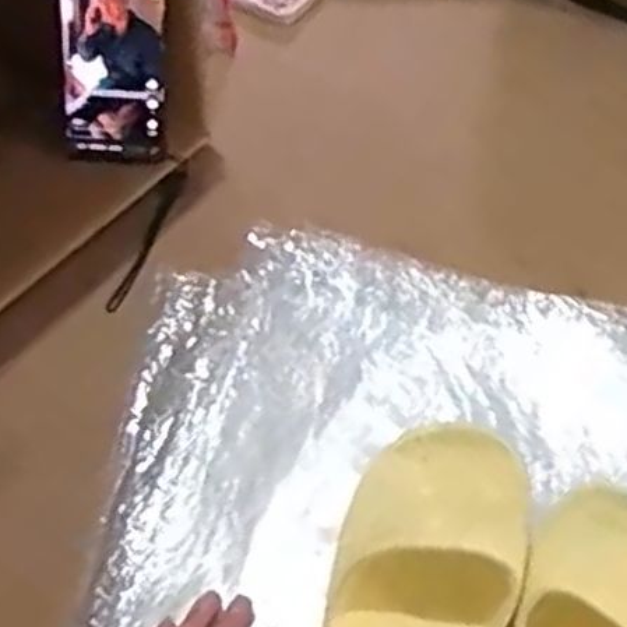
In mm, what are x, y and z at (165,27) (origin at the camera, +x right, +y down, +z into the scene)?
(-106, -206, 708)

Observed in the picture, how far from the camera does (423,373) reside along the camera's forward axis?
64.6 cm

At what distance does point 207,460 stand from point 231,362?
69mm

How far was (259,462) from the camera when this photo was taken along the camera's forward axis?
600 mm

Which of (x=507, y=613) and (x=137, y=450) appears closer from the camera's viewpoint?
(x=507, y=613)

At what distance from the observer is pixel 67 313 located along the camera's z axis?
0.679 metres

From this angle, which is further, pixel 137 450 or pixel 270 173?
pixel 270 173

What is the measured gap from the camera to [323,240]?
0.701 meters

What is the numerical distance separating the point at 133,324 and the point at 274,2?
397 mm

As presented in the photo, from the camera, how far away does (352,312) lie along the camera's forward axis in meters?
0.667

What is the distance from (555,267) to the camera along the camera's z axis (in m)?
0.788

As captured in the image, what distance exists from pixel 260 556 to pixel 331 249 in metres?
0.237

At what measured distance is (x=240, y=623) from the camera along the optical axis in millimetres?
532

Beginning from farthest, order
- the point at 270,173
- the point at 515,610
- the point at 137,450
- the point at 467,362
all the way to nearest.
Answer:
the point at 270,173 > the point at 467,362 > the point at 137,450 > the point at 515,610

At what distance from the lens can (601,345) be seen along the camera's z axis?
667 millimetres

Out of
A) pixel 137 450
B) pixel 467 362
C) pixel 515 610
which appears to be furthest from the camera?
pixel 467 362

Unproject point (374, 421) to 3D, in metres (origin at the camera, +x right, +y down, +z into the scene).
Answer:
(0.040, 0.070, 0.620)

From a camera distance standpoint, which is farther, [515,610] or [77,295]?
[77,295]

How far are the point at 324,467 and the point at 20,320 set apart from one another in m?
0.234

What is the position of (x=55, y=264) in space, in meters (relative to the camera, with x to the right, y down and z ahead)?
(-0.184, -0.034, 0.699)

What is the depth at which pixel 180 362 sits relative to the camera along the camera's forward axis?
62.3cm

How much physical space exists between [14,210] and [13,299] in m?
0.077

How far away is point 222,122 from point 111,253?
166 millimetres
